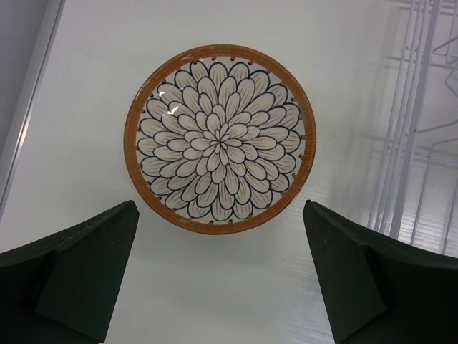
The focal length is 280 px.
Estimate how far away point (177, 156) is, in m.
0.325
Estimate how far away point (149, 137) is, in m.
0.321
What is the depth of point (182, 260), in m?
0.318
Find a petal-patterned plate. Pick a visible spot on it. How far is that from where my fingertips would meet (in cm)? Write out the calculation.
Where the fingertips would meet: at (218, 207), depth: about 14.9 cm
Petal-patterned plate: at (220, 136), depth: about 32.2 cm
Forward = object depth - fingertip depth = 32.2 - 14.9 = 17.3 cm
Right of the fingertips: about -0.6 cm
Down from the fingertips: about -5.9 cm
Total distance = sqrt(forward^2 + right^2 + down^2) = sqrt(17.3^2 + (-0.6)^2 + (-5.9)^2) = 18.3 cm
